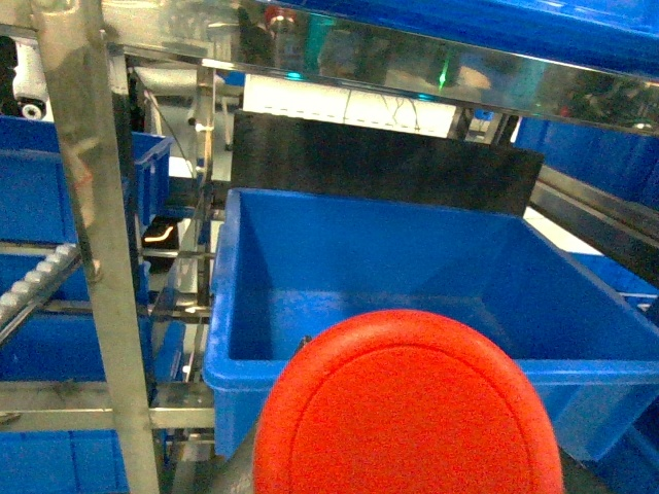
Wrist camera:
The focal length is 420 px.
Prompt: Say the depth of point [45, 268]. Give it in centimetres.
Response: 49.9 centimetres

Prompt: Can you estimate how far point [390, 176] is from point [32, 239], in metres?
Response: 0.624 metres

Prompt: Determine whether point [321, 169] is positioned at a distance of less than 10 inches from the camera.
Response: no

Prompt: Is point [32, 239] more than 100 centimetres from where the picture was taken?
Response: no

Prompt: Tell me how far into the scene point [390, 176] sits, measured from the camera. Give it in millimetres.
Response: 603 millimetres

